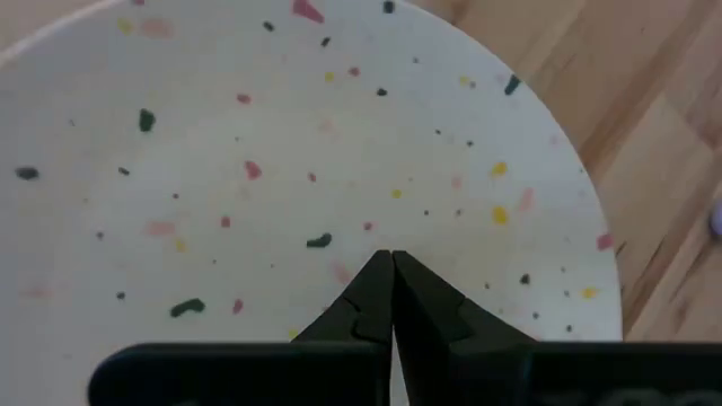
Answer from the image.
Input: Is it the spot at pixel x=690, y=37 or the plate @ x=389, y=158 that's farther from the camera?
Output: spot at pixel x=690, y=37
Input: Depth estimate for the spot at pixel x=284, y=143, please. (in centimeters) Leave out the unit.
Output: 10.8
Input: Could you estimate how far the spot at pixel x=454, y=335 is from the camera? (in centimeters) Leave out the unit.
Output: 6.0
